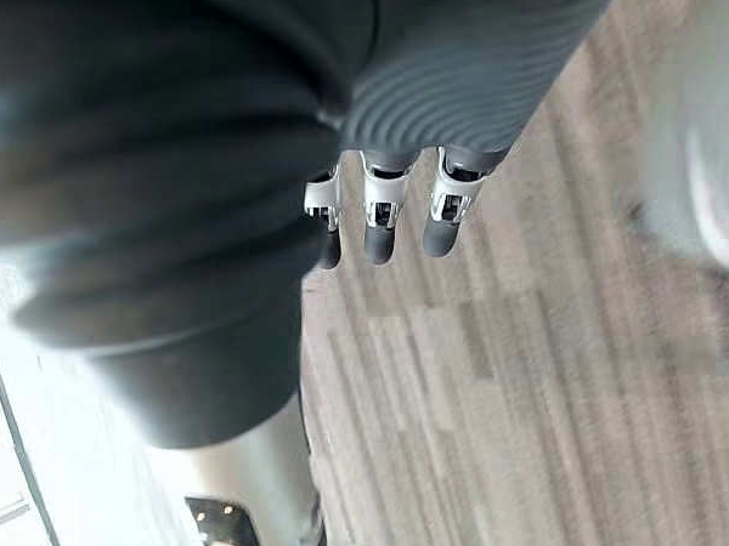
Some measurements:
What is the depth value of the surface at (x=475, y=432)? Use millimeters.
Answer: 678 millimeters
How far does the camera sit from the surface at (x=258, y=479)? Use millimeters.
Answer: 73 millimeters
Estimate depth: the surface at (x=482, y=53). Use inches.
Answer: 3.0 inches
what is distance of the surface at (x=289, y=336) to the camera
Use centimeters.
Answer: 7.5 centimeters
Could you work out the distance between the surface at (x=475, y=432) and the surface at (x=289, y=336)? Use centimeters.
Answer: 70.3 centimeters
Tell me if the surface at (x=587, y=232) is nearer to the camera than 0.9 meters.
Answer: Yes
